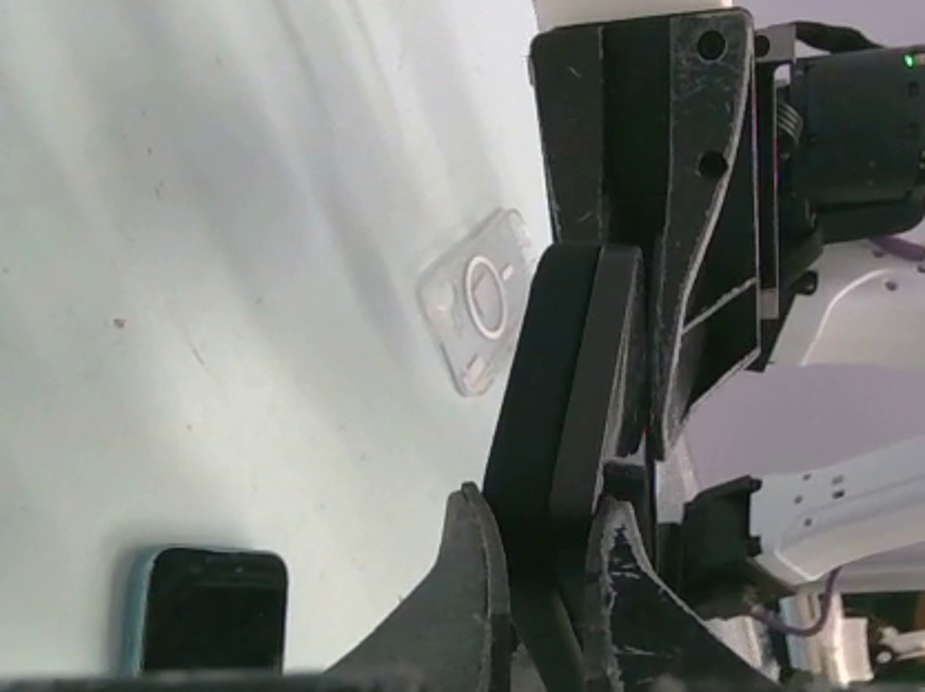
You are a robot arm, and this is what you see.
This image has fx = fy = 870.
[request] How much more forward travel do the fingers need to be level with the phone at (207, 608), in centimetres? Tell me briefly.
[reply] Looking down the gripper's axis, the fingertips are behind the phone at (207, 608) by 6.4 centimetres.
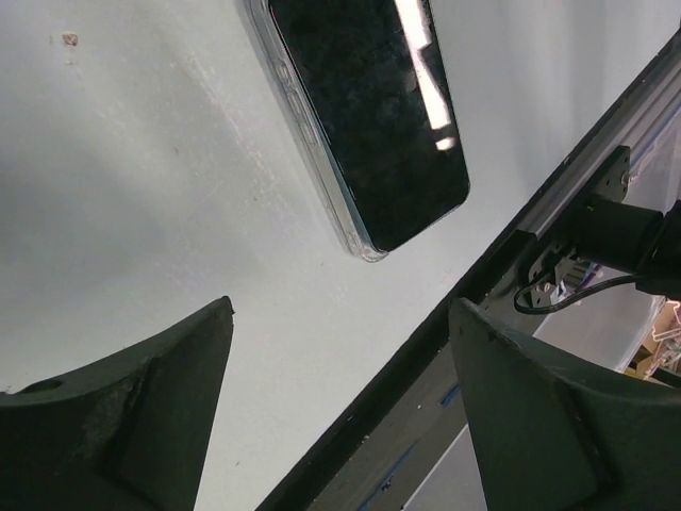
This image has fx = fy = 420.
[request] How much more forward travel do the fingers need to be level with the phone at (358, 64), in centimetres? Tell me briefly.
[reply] Looking down the gripper's axis, the fingertips are behind the phone at (358, 64) by 10.8 centimetres.
